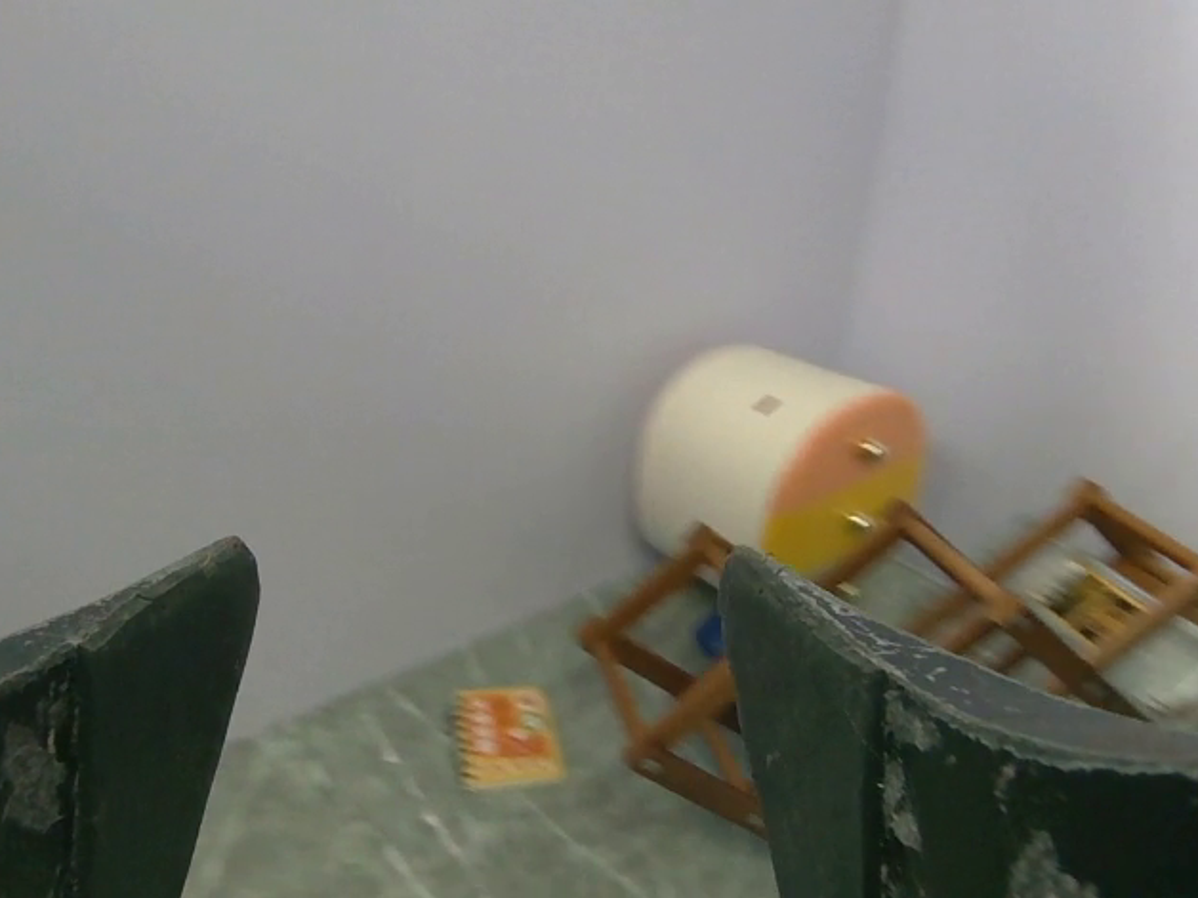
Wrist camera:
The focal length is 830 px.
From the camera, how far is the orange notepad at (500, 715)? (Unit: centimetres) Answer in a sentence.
The camera sees the orange notepad at (500, 715) at a depth of 72.1 centimetres.
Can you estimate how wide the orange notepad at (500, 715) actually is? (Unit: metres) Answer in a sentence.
A grasp on the orange notepad at (500, 715) requires a jaw opening of about 0.081 metres.
